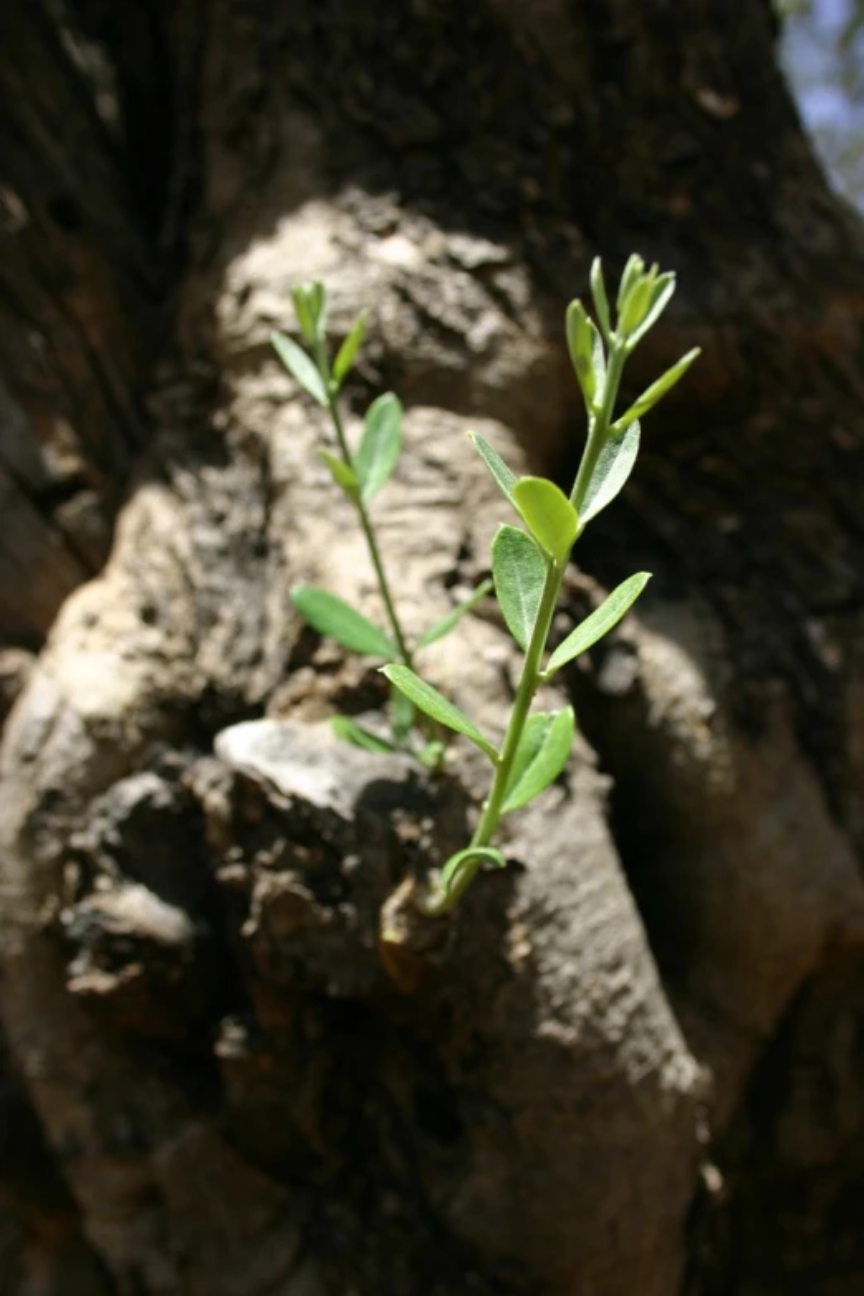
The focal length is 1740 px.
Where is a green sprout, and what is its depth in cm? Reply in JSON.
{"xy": [512, 553], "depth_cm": 26.1}
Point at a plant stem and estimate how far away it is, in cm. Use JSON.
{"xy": [537, 641], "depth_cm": 25.6}
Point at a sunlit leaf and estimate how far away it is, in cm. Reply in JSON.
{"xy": [518, 580], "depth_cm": 26.3}
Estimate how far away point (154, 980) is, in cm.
34.0
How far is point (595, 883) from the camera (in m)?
0.341
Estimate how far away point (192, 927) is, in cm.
34.8
